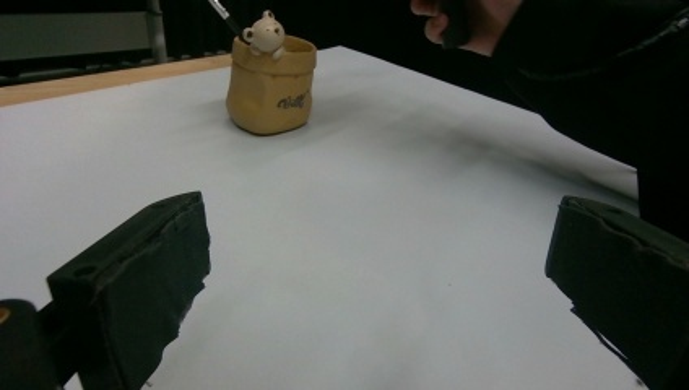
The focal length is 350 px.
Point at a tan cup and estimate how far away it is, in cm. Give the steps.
Position in the image: (268, 99)
Edges: (231, 80), (310, 89)
Size in pixels = √((310 - 231)² + (89 - 80)²) = 80 px
Physical size ≈ 7.3 cm
Depth = focal length × physical size / size in pixels = 350 × 7.3 / 80 = 31.9 cm
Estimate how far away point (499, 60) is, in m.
0.32
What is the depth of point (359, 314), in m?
0.19
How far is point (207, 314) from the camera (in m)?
0.17
